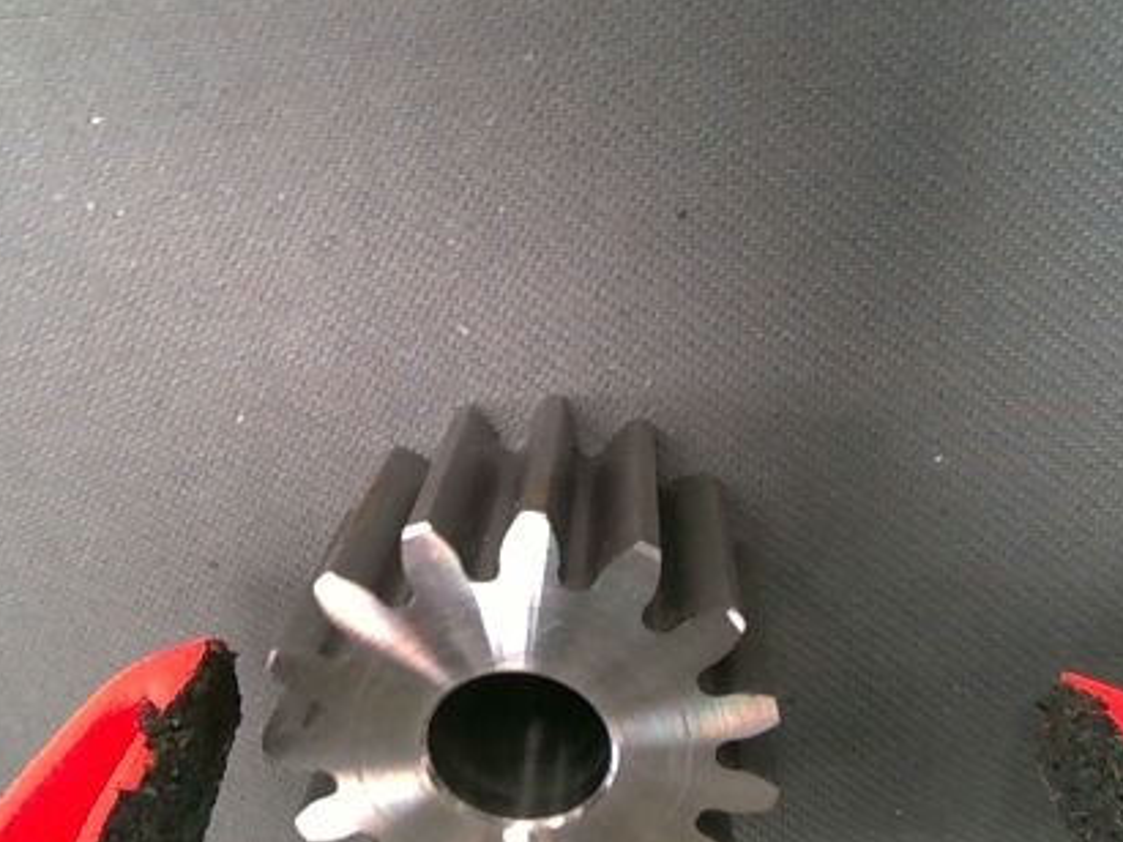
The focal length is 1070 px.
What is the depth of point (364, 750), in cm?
8.4
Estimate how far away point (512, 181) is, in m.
0.089
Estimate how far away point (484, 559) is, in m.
0.079
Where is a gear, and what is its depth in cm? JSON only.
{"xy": [498, 706], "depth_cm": 9.1}
